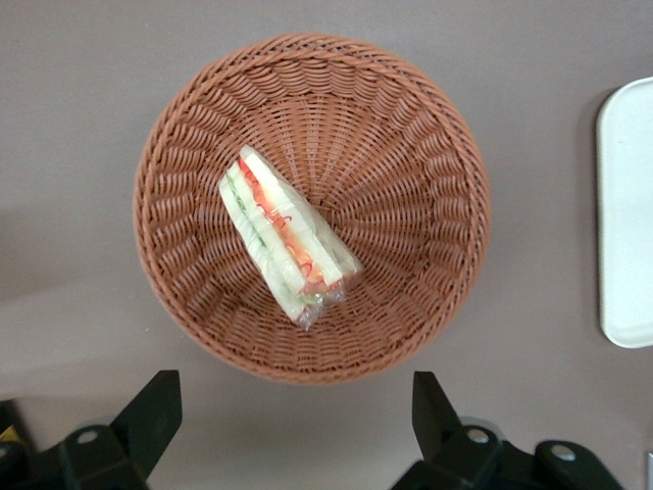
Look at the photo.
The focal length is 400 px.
Q: Is the basket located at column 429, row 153 on the left or right of the gripper as seen in the photo?
A. right B. left
A: A. right
Q: What vertical correction in the tool frame aligns the tool tip with the basket?
A. 104 mm up B. 104 mm down
A: A. 104 mm up
Q: How far to the left or right of where the gripper is pointing is the sandwich? I need it in millimetres.
A: 17 mm left
Q: Is the basket still farther away than 100 mm along the line the tool tip is pointing?
A. Yes B. No
A: A. Yes
Q: Relative to the claw's center line in the wrist camera, how far up or down is the sandwich?
A. 39 mm down B. 39 mm up
A: B. 39 mm up
